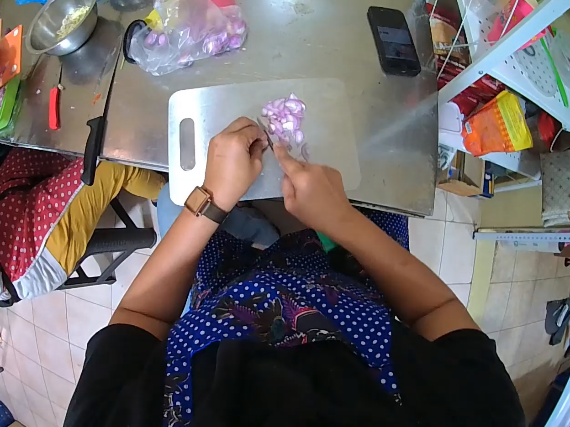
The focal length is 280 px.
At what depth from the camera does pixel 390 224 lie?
0.61m

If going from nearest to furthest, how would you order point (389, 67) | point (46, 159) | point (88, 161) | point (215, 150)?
point (215, 150) < point (88, 161) < point (389, 67) < point (46, 159)

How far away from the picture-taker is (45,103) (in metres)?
0.39

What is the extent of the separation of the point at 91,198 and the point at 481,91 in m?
1.03

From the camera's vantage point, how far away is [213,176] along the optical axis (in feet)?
1.10

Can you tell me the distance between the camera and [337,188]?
1.152ft

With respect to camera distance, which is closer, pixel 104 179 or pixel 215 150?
pixel 215 150

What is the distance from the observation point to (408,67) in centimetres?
42.3

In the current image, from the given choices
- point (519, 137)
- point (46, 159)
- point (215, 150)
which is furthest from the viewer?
point (46, 159)

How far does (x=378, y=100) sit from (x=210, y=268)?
1.443ft

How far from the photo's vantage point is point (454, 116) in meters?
0.64

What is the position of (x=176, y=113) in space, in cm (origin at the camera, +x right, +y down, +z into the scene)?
(-17.4, -16.1, 40.6)

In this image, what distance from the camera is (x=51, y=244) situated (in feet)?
1.64

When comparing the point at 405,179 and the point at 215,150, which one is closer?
the point at 215,150

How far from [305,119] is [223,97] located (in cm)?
13.7

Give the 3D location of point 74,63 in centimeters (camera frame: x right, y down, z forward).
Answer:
(-44.0, -31.0, 39.9)

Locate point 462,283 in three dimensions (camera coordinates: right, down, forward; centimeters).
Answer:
(89.0, 36.0, 116.8)

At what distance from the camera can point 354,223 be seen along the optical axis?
341 mm

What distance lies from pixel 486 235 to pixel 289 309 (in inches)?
54.93

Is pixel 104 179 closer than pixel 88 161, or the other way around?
pixel 88 161

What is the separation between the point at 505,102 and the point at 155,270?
0.80 meters

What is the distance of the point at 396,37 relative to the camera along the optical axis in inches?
16.61

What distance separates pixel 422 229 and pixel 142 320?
118.5cm
